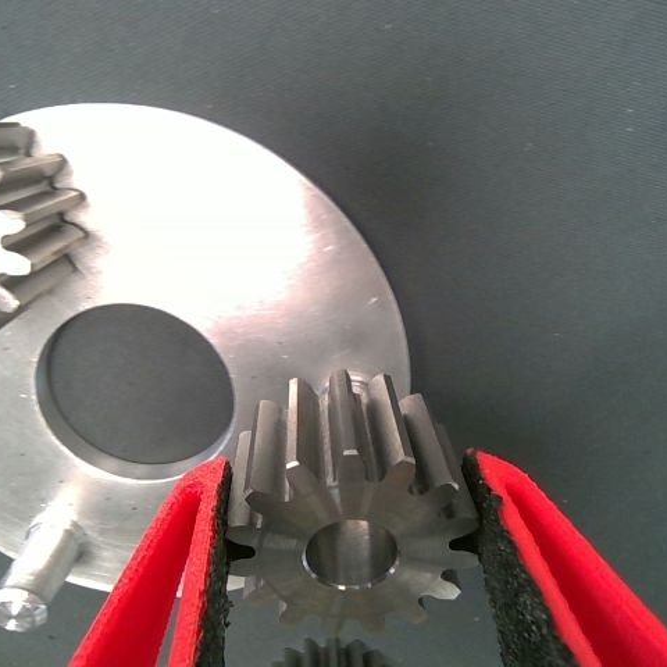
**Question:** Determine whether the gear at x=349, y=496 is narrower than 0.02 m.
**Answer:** No

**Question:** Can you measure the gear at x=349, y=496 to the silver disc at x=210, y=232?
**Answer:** Taking depth into account, the gear at x=349, y=496 and the silver disc at x=210, y=232 are 0.064 m apart.

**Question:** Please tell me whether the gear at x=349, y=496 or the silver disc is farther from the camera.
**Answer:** Of the gear at x=349, y=496 and the silver disc, the one sitting further away is the silver disc.

